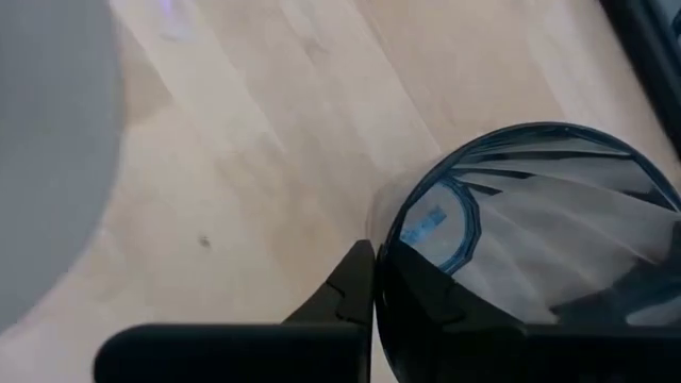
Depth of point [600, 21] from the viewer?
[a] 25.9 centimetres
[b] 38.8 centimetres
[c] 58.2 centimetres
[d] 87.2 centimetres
a
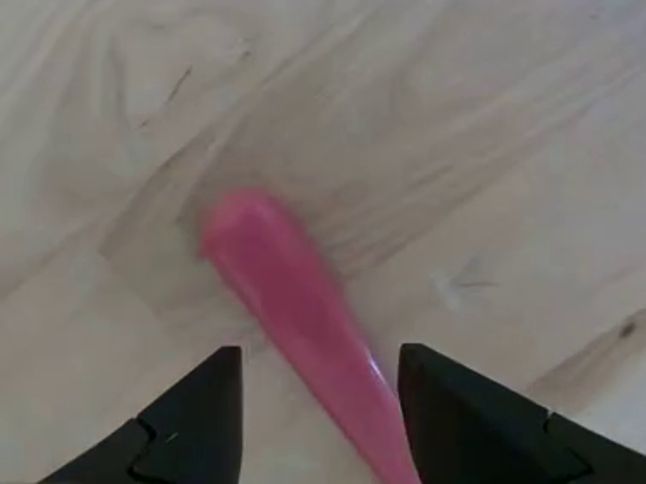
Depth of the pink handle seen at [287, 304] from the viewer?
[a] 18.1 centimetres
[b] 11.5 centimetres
b
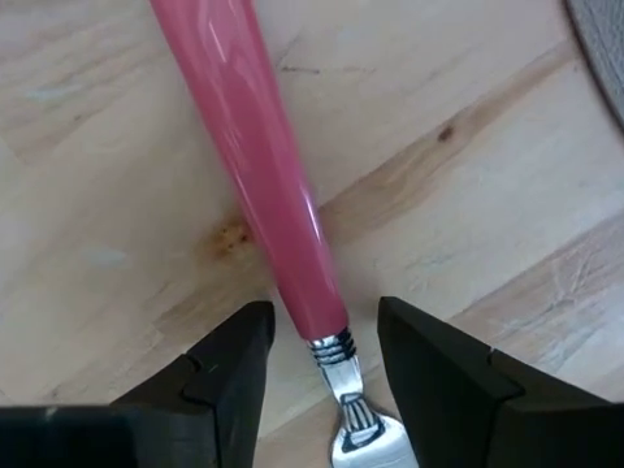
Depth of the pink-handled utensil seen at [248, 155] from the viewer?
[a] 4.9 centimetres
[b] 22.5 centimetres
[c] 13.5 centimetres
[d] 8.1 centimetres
d
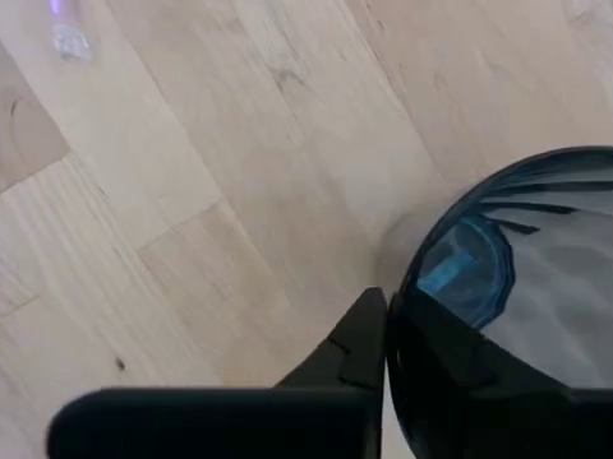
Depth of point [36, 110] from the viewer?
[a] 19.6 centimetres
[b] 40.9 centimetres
a
